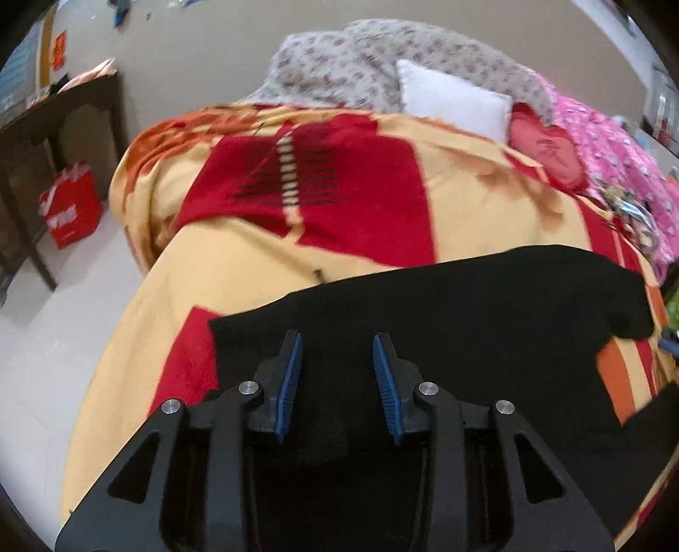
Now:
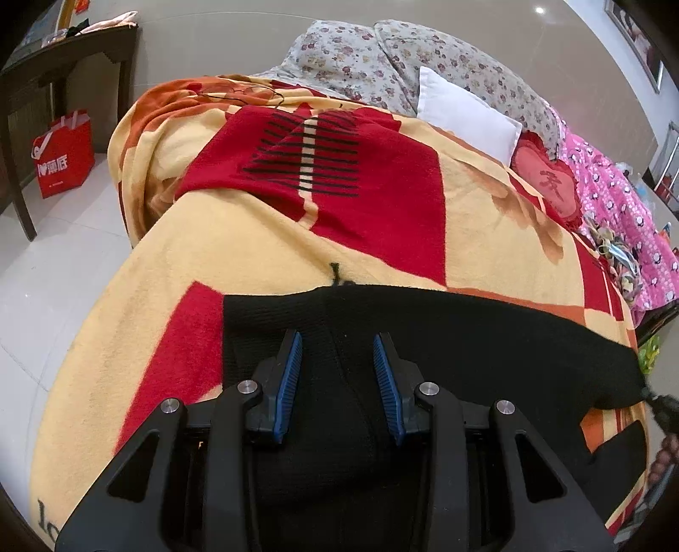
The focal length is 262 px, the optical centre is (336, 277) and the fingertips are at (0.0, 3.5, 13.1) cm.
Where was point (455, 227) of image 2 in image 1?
[440, 214]
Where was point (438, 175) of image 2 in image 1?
[415, 166]
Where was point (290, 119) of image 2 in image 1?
[265, 141]
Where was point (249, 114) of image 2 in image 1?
[227, 145]
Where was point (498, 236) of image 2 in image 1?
[488, 214]
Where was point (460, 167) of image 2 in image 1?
[440, 153]
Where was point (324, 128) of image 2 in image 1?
[298, 143]
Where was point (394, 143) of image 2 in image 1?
[366, 144]
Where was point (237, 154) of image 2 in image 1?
[221, 184]
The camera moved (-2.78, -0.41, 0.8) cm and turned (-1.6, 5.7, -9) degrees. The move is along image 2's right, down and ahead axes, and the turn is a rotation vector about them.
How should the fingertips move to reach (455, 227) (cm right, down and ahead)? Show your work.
In image 1: (440, 214)
Lens distortion: small
Without the rotation = (440, 214) rotated by (1.6, -5.7, 9) degrees = (420, 223)
Parallax in x = 420 - 455 = -35 px
Pixels from centre = 420 - 336 = 84 px
Depth = (focal length * move right - pixels from centre * move ahead) / parallax = (262 * (-2.78) - 84 * 0.8) / (-35) = (-728.36 - 67.2) / (-35) = -795.56 / (-35) = 22.7 cm
Right of the camera ~ 11.4 cm
Down from the camera ~ -4.7 cm
From the fingertips = (right, down, depth) - fingertips = (11.4, -4.7, 22.7) - (0.0, 3.5, 13.1) = (11.4, -8.2, 9.6) cm
Between the fingers? no
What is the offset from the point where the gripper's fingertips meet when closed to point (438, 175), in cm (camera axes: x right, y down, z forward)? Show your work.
In image 1: (415, 166)
Lens distortion: too large to triangulate
Depth by eye ~ 22.5 cm
Right of the camera ~ 9.9 cm
Down from the camera ~ -9.8 cm
From the fingertips = (right, down, depth) - fingertips = (9.9, -9.8, 22.5) - (0.0, 3.5, 13.1) = (9.9, -13.3, 9.4) cm
Between the fingers? no
